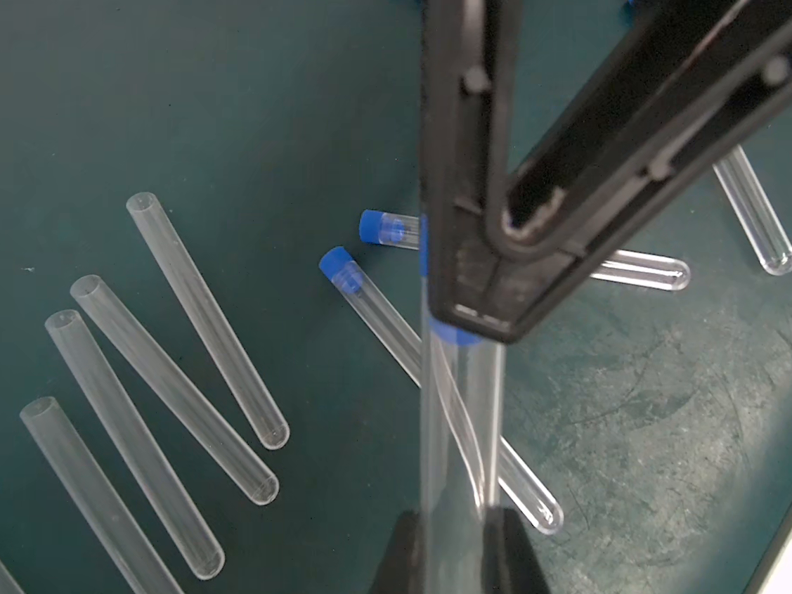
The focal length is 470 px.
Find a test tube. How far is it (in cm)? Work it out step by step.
Location: (254, 398)
Edge pixels: (136, 194), (281, 446)
Span in pixels = √((281 - 136)² + (446 - 194)²) = 291 px
True span ≈ 15.7 cm
Depth = focal length × true span / span in pixels = 470 × 15.7 / 291 = 25.4 cm
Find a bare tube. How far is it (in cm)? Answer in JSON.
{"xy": [760, 223], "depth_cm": 22.6}
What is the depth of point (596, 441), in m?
0.214
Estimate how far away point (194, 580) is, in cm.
21.9
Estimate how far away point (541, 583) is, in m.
0.068
